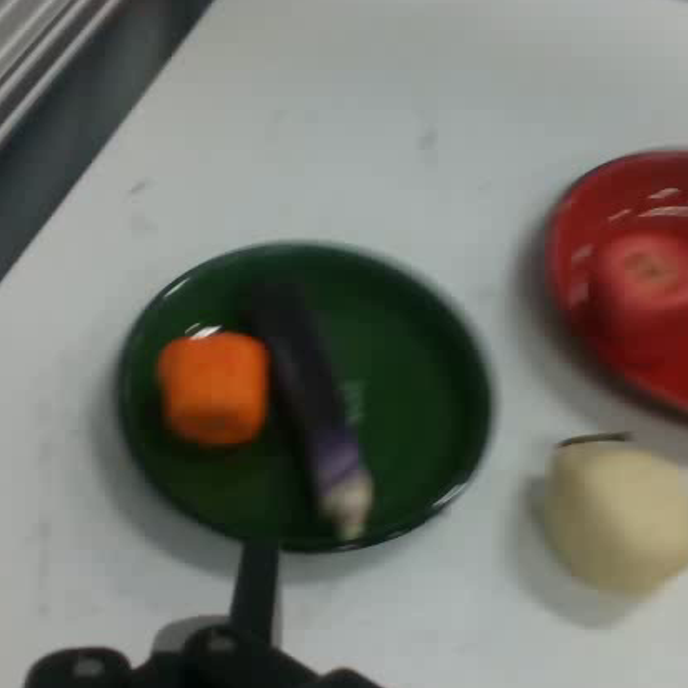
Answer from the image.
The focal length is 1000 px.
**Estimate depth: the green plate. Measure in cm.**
roughly 60.9 centimeters

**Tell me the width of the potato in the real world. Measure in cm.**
roughly 8.2 centimeters

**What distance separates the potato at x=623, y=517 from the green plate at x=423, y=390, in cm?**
roughly 14.6 centimeters

